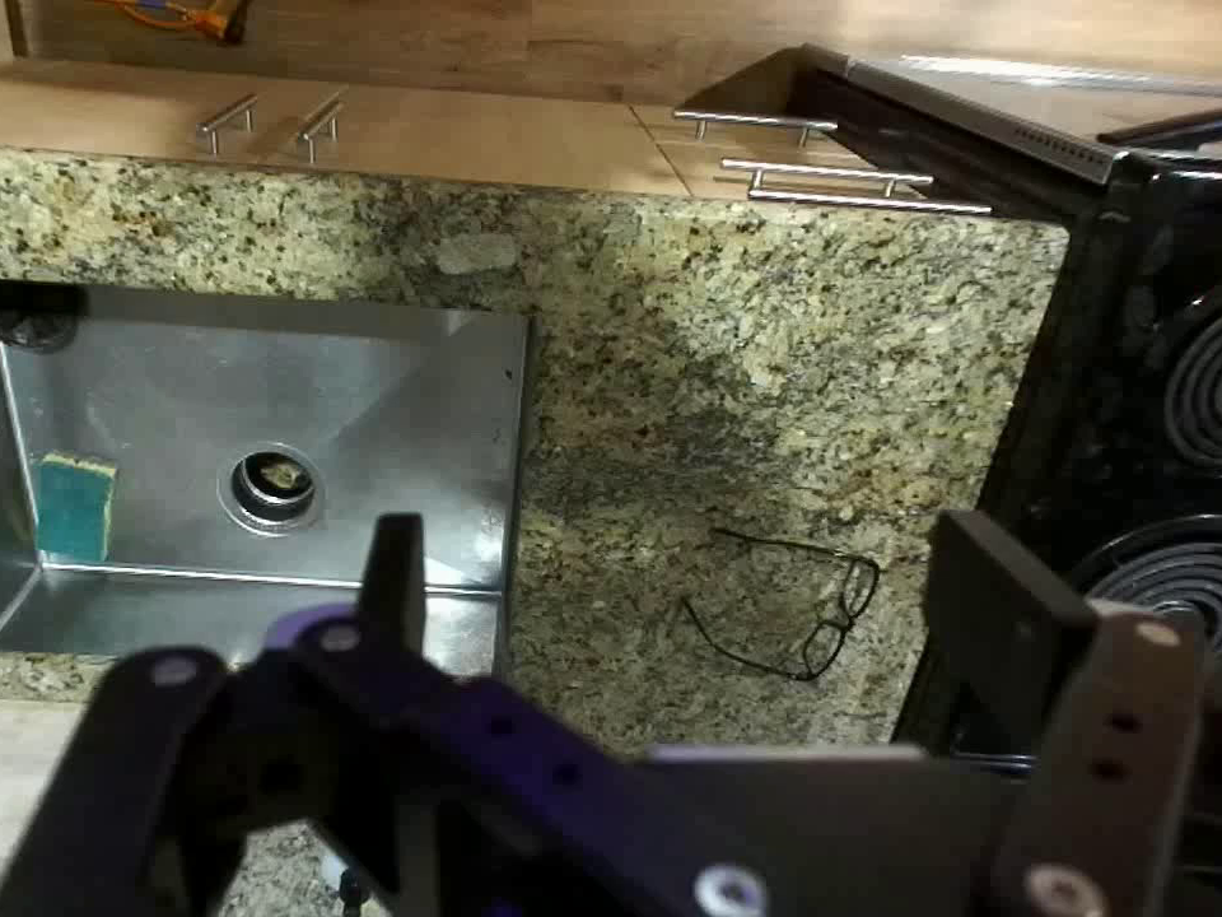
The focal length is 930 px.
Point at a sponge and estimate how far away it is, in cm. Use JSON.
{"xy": [74, 475], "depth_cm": 97.8}
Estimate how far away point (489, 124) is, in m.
1.014
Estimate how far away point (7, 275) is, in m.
0.724
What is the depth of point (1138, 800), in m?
0.082
